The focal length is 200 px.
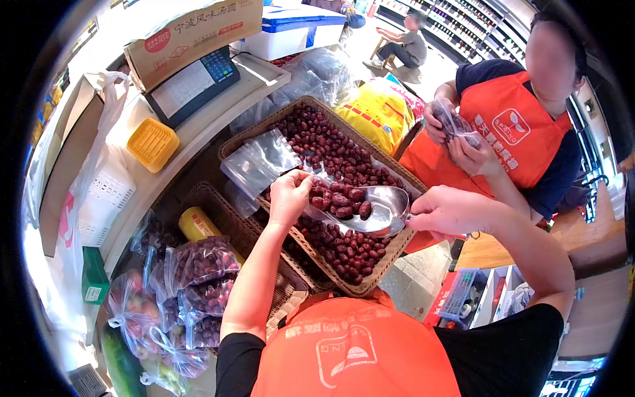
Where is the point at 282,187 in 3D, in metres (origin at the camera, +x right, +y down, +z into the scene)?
(-0.081, -0.042, 0.332)

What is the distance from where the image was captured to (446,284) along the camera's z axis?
51.49 inches

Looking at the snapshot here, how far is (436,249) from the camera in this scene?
1459mm

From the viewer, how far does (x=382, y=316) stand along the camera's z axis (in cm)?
26.9

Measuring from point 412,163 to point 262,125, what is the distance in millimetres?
501

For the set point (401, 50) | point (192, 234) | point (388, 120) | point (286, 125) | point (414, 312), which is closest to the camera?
point (192, 234)

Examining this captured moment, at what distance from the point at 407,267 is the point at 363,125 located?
1070mm

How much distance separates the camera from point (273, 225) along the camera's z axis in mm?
314

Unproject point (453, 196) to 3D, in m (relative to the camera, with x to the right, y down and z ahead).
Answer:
(0.140, -0.019, 0.203)

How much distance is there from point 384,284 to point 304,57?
138.4 centimetres

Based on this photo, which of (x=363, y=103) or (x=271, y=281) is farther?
(x=363, y=103)

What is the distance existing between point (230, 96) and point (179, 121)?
163 millimetres

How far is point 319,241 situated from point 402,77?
7.484 feet

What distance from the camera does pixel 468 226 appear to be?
19.4cm

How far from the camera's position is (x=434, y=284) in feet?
4.43

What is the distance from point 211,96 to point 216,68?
9.5cm

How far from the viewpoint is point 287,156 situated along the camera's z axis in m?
0.58

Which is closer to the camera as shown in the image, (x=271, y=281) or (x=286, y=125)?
(x=271, y=281)

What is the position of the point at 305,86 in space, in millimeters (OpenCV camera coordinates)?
(-96, -470, 650)

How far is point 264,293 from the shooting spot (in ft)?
0.97

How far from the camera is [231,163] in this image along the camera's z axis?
519 mm

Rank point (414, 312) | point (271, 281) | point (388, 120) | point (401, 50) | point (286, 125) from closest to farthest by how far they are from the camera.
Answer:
1. point (271, 281)
2. point (286, 125)
3. point (388, 120)
4. point (414, 312)
5. point (401, 50)

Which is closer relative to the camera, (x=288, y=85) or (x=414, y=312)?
(x=288, y=85)
